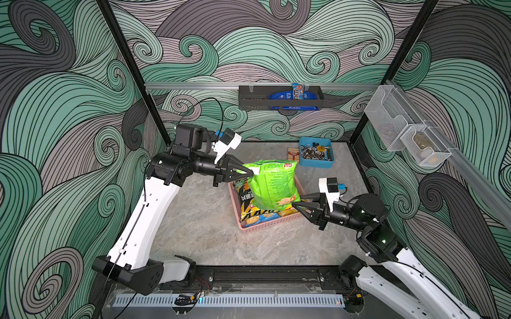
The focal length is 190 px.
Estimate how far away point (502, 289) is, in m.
0.527
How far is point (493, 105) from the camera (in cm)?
54.3
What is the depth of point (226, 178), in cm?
52.7
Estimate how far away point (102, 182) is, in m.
0.729
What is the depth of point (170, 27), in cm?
79.4
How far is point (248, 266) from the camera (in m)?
0.784
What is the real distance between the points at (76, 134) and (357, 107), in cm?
127.3
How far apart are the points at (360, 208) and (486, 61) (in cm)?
58.4
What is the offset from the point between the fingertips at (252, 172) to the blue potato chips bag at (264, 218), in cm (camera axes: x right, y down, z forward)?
5.4, 23.3, 32.7
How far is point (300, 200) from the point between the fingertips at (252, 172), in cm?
17.2
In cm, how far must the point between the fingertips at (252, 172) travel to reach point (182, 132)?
21.1
